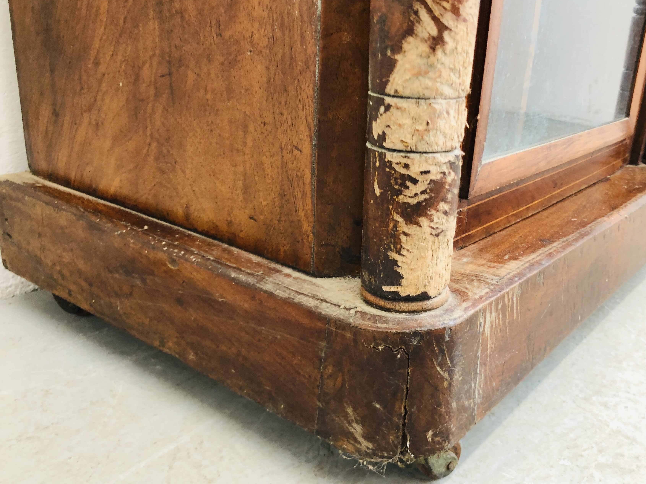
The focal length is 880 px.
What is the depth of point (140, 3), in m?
0.60
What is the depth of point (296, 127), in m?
0.54
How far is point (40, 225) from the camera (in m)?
0.69
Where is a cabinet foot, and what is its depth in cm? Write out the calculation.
Position in the image: (439, 463)
Edges: (420, 471), (459, 454)
Apparent size = √((459 − 420)² + (471 − 454)²) = 43 px
Real size ≈ 2.7 cm
Distance = focal length × real size / apparent size = 880 × 2.7 / 43 = 55.3 cm
